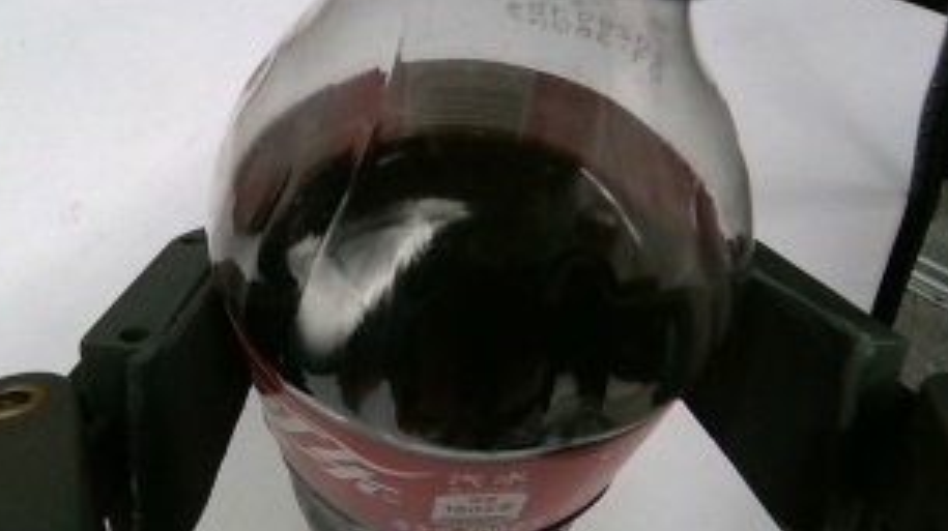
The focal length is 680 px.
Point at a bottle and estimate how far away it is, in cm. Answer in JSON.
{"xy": [480, 243], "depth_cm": 6.6}
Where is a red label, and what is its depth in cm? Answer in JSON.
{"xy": [436, 501], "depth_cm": 8.0}
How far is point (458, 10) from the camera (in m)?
0.06
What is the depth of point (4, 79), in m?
0.31
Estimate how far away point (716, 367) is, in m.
0.10
